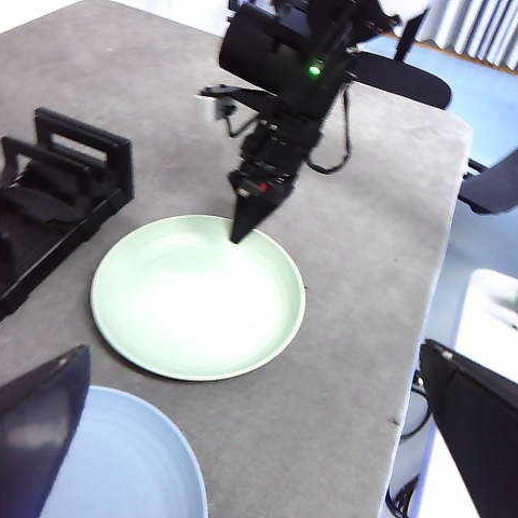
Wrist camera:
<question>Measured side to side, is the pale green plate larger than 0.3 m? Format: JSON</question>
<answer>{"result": false}</answer>
